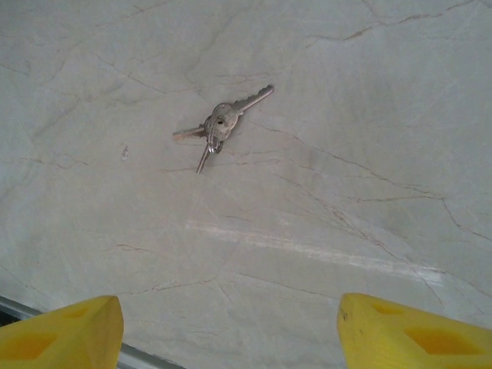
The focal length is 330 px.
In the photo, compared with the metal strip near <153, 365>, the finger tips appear higher.
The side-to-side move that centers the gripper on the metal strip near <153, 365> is 5.9 cm left.
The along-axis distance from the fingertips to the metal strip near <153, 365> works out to 10.3 cm.
